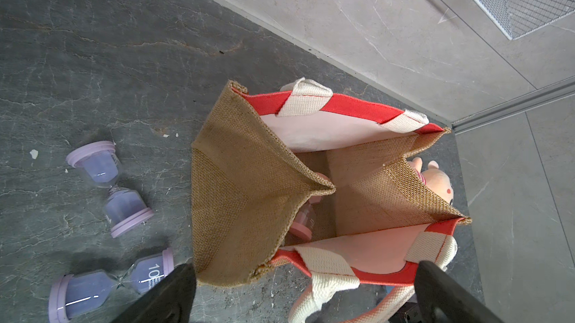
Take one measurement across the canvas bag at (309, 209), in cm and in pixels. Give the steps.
Actual span ≈ 33.0 cm
Edge pixels: (191, 174), (455, 253)
Apparent span = √((455 − 191)² + (253 − 174)²) = 276 px
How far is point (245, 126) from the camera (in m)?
0.181
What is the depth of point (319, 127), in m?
0.254
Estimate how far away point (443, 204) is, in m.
0.236
